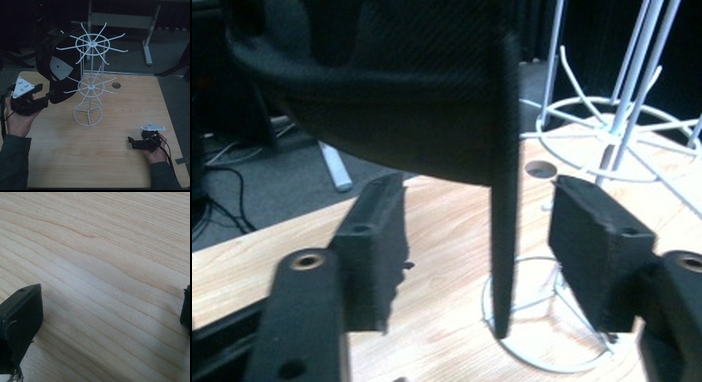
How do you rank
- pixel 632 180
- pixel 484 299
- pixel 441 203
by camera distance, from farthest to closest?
pixel 441 203 > pixel 484 299 > pixel 632 180

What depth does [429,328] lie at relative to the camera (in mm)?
339

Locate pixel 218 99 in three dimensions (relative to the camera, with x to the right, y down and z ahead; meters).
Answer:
(-1.067, -0.428, 1.602)

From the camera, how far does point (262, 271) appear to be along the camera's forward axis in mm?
400

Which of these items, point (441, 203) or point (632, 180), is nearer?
point (632, 180)

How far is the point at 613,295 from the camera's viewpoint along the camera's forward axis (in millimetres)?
78

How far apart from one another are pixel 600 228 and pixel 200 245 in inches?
58.58

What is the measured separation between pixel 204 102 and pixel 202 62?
22.2 centimetres

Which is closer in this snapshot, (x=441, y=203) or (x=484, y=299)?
(x=484, y=299)

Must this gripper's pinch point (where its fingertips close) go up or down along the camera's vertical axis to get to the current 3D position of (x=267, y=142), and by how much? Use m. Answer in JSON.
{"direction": "up", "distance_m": 0.247}

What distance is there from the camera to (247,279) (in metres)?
0.391

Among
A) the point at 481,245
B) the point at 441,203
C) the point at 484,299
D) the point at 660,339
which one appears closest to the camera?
the point at 660,339

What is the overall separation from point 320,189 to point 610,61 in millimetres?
1307

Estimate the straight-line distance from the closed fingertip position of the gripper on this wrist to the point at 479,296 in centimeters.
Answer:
27.4

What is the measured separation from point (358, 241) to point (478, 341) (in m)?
0.290

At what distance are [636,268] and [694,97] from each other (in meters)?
1.253

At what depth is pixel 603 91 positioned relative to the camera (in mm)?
1475

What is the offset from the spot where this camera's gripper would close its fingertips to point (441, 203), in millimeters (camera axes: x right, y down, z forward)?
(-17, 9, 371)

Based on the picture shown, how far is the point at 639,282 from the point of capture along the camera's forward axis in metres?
0.076

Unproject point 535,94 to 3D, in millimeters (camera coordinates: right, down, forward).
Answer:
(519, -566, 2027)

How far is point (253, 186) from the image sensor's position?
1491mm

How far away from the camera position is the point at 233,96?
156.9 cm

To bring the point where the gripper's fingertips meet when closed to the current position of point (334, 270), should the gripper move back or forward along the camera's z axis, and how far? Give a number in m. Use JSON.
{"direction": "back", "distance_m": 0.044}

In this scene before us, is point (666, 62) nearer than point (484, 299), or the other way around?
point (484, 299)

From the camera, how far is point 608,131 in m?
0.227

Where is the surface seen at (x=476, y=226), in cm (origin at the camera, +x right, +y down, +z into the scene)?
(3.8, 4.6, 44.7)

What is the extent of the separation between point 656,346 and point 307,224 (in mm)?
450
